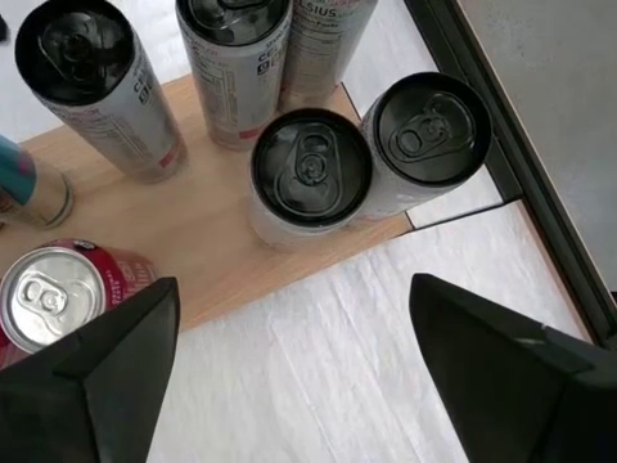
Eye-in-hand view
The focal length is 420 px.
Along the approach direction, how far is the silver can near <234, 30> past the fingertips? A rough figure will do. Answer in a sentence. It's 119 millimeters.
Along the tool's pointing axis, how far past the tip is the black-topped can near <426, 124>? A rough figure will do. Tell me briefly. Roughly 94 millimeters.
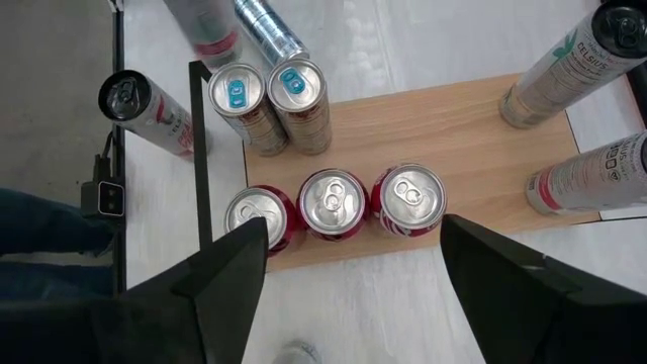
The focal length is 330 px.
Along the approach direction, how far is the silver can near <241, 104> past the fingertips? A rough figure will do. Answer in a sentence. It's 196 millimeters.
Along the tool's pointing axis, how far past the tip is the pale can near <596, 182>? A rough figure will do. Tell me briefly. Roughly 161 millimeters.
